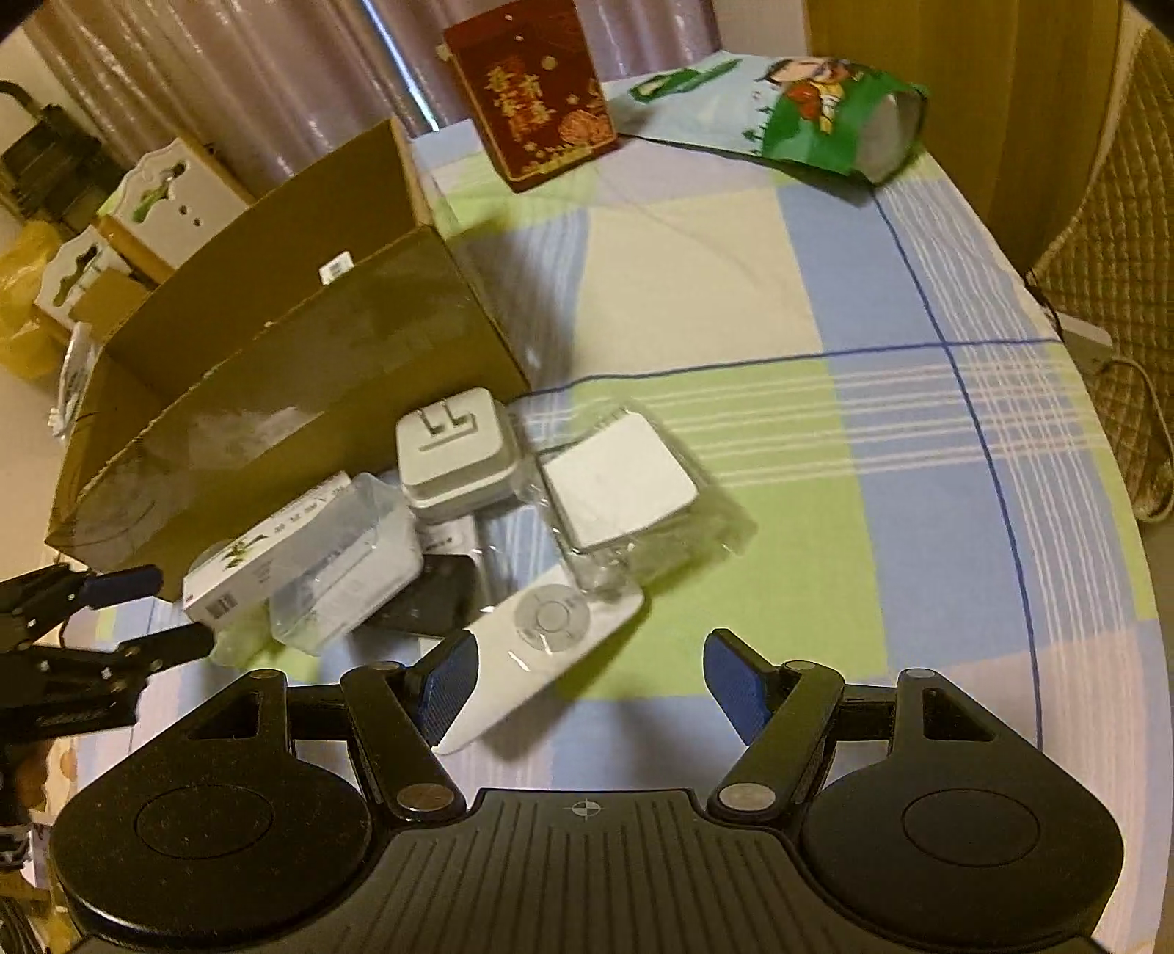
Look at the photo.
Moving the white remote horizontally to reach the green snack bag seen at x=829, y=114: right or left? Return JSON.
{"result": "right"}
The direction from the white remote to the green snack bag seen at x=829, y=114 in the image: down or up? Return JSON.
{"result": "up"}
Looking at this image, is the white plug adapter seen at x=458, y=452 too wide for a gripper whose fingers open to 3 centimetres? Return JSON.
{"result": true}
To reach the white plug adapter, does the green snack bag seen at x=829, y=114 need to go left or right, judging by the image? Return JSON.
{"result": "left"}
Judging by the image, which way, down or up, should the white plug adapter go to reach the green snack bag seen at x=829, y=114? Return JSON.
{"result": "up"}
